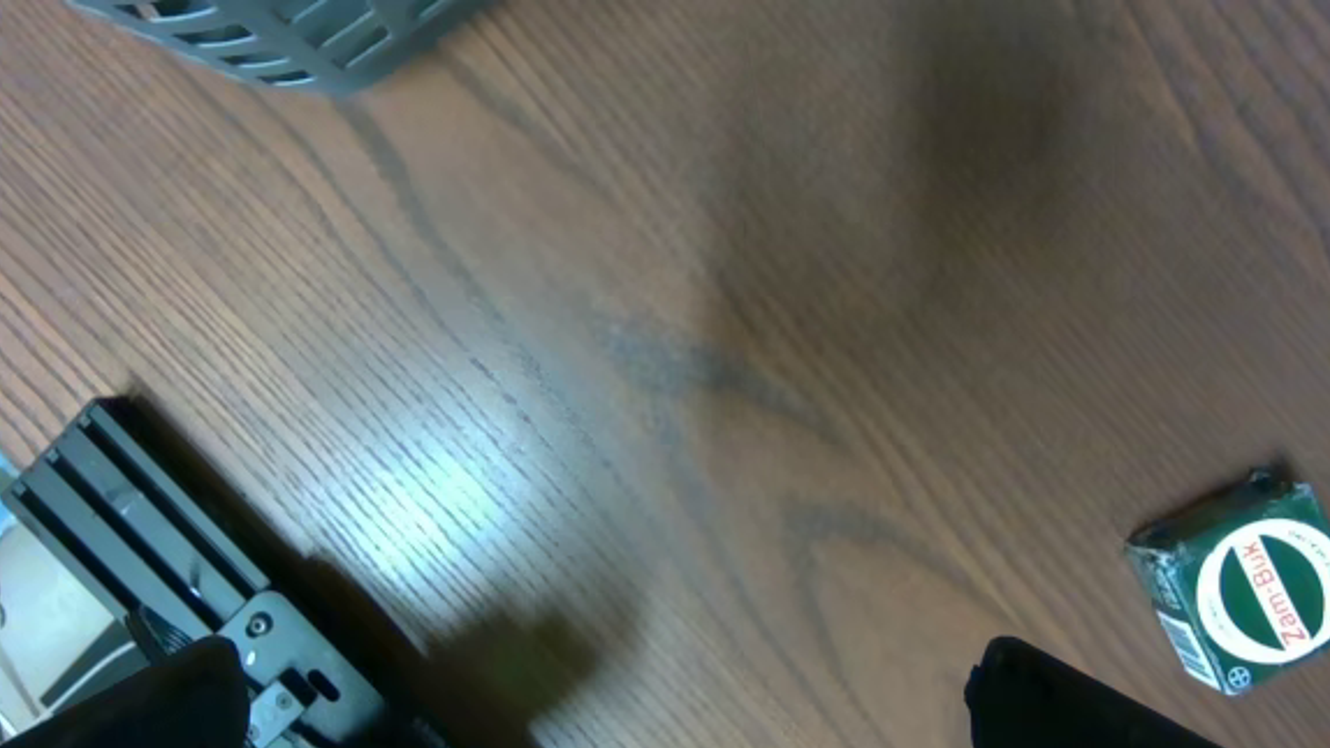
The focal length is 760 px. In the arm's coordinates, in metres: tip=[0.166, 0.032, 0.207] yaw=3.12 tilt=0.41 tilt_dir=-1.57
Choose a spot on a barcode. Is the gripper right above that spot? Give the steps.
Barcode: pixel (1180, 633)
Spot straight below the gripper: (607, 471)
Error right in the image ≈ 0.230 m
Error up in the image ≈ -0.061 m
Image right, in the arm's axes = (cos(yaw), sin(yaw)) = (cos(3.12), sin(3.12)) = (-1.000, 0.022)
Image up, in the arm's axes = (-sin(yaw), cos(yaw)) = (-0.022, -1.000)
Move = error right · image right + error up · image up = 0.230 · (-1.000, 0.022) + (-0.061) · (-0.022, -1.000) = (-0.229, 0.066) m
Target = tip + move = (0.166, 0.032) + (-0.229, 0.066) = (-0.063, 0.098) m
Distance to move = √((-0.229)² + 0.066²) = 0.238 m
Lined up (within 0.02 m)? 0.238 ≥ 0.02, so no
